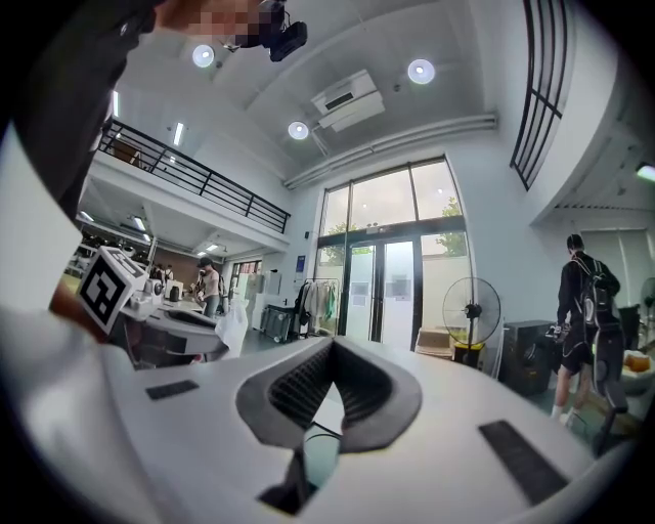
Out of the spot at pixel (236, 234) and the spot at pixel (329, 148), which is closer in? spot at pixel (236, 234)
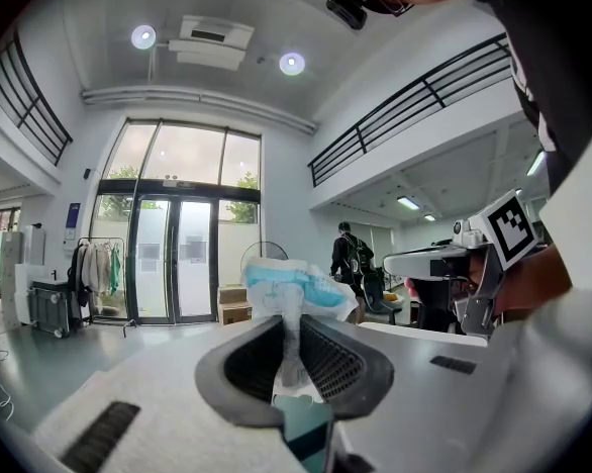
Out of the spot at pixel (167, 219) and the spot at pixel (235, 318), which is closer in? spot at pixel (235, 318)
